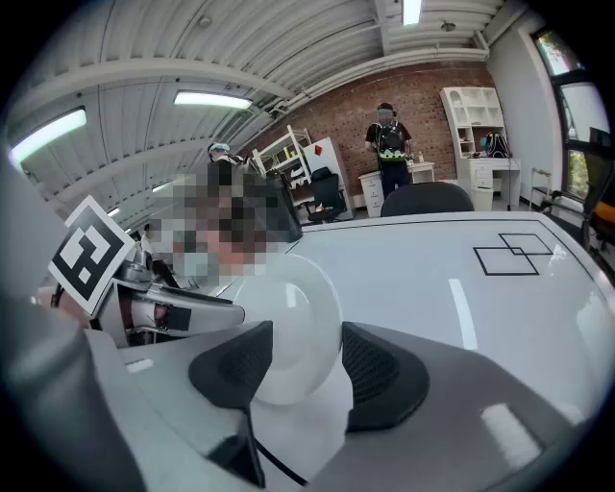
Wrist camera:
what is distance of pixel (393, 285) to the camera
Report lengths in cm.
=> 18.0 cm
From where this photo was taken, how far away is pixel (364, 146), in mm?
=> 2306 mm
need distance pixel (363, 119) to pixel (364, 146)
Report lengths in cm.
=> 51.0 cm
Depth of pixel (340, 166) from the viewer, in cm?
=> 232.3 cm
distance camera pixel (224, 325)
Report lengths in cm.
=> 12.4 cm
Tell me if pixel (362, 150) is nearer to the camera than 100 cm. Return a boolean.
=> false
